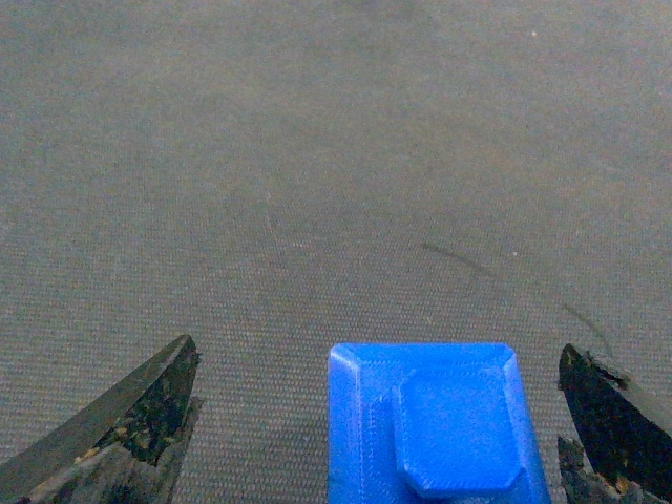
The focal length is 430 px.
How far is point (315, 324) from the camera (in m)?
0.175
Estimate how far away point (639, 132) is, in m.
0.269
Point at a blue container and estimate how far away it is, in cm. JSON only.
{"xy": [431, 422], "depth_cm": 7.3}
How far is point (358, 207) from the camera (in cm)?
21.4
